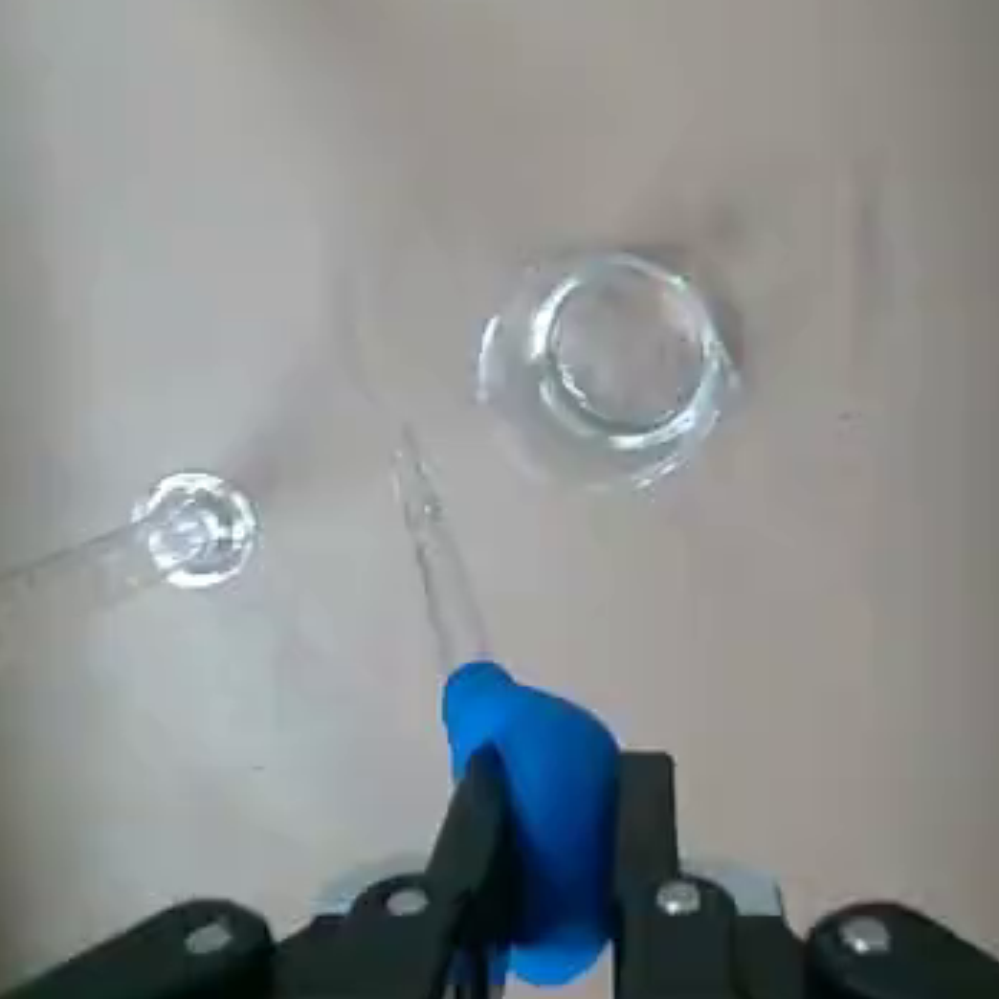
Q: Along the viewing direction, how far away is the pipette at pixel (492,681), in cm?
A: 15.8 centimeters or so.
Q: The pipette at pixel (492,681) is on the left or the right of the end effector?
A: Looks like left.
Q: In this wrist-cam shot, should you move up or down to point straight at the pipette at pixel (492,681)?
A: Direction: up.
